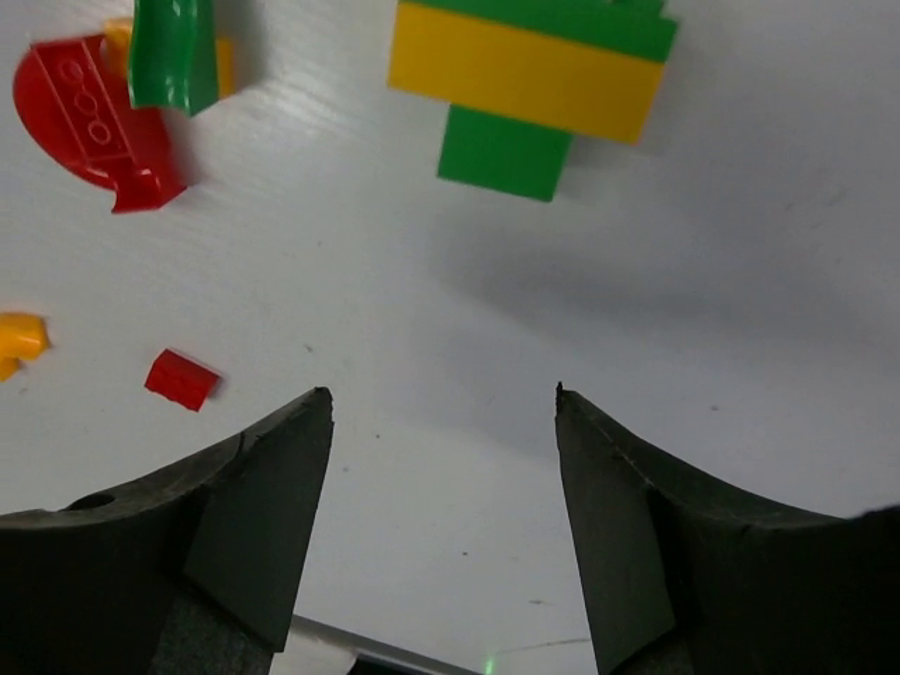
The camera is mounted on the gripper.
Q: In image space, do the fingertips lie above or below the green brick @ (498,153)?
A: below
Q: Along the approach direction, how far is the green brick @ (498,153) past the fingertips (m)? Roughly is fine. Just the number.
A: 0.05
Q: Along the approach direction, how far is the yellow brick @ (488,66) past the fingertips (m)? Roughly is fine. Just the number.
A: 0.05
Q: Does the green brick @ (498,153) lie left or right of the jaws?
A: right
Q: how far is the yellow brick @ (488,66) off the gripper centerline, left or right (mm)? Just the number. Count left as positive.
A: -11
